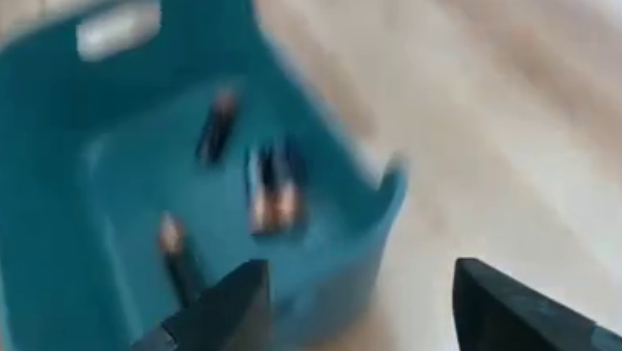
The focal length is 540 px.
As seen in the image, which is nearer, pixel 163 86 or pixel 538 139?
pixel 538 139

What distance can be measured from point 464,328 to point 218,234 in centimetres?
19.7

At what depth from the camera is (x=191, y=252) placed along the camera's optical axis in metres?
0.27

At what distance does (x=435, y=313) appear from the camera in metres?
0.23

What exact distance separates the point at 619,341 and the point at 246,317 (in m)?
0.05

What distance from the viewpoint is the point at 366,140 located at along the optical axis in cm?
30.3

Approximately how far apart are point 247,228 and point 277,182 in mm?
29

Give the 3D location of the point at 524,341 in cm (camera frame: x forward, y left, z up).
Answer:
(7.3, -3.0, -2.3)

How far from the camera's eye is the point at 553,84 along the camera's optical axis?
1.010 ft

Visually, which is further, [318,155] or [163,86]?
[163,86]

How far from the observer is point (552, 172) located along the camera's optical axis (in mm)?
271

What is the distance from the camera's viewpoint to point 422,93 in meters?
0.32

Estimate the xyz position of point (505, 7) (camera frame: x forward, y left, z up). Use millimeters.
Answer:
(357, -130, 112)

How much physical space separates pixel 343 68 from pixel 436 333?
0.18 meters

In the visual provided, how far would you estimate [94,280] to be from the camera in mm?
254

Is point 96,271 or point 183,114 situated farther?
point 183,114

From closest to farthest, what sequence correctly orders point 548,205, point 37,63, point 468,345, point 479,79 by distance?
point 468,345 → point 548,205 → point 37,63 → point 479,79

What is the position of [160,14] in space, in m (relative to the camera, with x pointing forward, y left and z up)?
(0.297, 0.084, 0.090)

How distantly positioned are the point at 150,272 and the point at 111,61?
0.12 meters

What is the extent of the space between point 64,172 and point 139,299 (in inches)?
3.47

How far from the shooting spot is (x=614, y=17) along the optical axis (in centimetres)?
33.5

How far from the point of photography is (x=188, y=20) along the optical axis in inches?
11.97

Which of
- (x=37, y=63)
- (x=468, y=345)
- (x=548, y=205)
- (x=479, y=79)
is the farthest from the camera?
(x=479, y=79)
